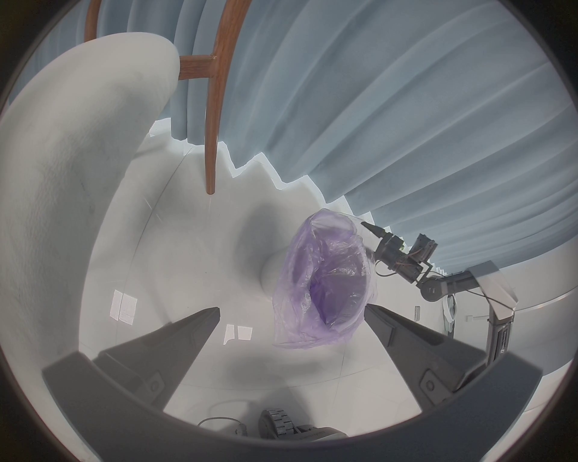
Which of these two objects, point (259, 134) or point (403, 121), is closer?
point (403, 121)

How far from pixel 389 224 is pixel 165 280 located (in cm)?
95.7

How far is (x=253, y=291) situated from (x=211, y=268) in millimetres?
142

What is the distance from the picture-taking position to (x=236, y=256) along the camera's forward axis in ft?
1.505

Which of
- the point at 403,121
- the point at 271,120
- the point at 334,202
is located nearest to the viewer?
the point at 403,121

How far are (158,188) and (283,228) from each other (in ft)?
1.454

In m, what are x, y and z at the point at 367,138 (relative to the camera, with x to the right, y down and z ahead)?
(0.243, -0.288, 0.407)

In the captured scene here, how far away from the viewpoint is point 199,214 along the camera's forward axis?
0.438 meters

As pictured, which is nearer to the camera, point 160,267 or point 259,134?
point 160,267

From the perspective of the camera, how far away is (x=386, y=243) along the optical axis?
382 mm

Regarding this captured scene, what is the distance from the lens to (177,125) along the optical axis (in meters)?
0.354

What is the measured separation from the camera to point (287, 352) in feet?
1.429

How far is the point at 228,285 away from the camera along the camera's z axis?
42.3 cm

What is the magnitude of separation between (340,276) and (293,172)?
0.394 m

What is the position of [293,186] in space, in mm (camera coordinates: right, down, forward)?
(22, -193, 643)

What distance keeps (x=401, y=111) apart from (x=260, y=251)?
0.589 metres

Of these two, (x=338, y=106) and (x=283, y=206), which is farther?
(x=283, y=206)

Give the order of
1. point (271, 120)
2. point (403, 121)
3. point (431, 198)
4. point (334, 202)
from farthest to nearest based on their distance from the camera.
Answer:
point (334, 202), point (431, 198), point (271, 120), point (403, 121)

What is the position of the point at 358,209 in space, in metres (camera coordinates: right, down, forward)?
(0.328, -0.104, 0.688)

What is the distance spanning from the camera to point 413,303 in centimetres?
88.7

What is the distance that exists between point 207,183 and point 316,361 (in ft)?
2.336

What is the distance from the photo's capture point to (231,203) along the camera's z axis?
49.7cm

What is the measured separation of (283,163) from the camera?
0.542 metres
